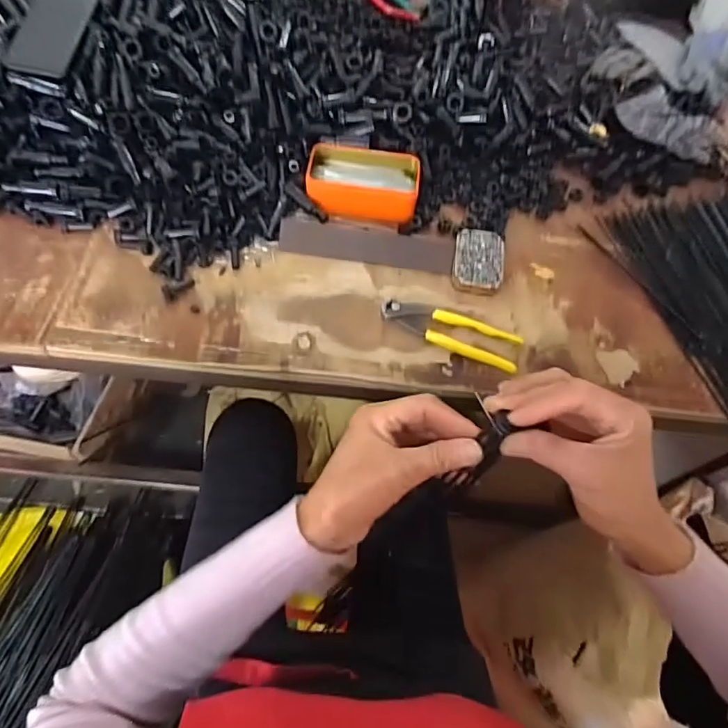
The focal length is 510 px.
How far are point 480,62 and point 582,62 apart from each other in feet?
0.62

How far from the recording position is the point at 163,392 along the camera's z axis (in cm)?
122.6

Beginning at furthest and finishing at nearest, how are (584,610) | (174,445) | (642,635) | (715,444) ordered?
1. (174,445)
2. (715,444)
3. (584,610)
4. (642,635)

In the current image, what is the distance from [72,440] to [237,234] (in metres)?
0.70

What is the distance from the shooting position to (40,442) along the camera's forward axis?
3.467ft

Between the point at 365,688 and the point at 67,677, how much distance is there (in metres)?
0.30

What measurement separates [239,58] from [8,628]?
1.12m

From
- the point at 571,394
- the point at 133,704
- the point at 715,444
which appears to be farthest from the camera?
the point at 715,444

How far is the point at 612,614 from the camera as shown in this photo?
61.3cm

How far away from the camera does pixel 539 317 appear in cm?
61.3

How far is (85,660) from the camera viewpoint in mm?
365

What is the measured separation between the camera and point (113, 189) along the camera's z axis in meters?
0.62

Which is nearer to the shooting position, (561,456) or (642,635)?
(561,456)

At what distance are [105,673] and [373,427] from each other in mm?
250

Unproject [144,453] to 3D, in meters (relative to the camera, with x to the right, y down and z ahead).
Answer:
(-0.535, 0.218, 1.240)

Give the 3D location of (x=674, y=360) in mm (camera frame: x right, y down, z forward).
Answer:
(361, -4, 591)

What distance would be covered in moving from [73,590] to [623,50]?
1356mm

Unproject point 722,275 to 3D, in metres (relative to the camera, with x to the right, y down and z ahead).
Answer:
(0.442, -0.110, 0.629)

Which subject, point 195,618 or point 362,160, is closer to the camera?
point 195,618

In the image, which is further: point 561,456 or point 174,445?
point 174,445

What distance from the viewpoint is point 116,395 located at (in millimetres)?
1068

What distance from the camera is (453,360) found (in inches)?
22.78

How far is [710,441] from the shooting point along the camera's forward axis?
0.75m
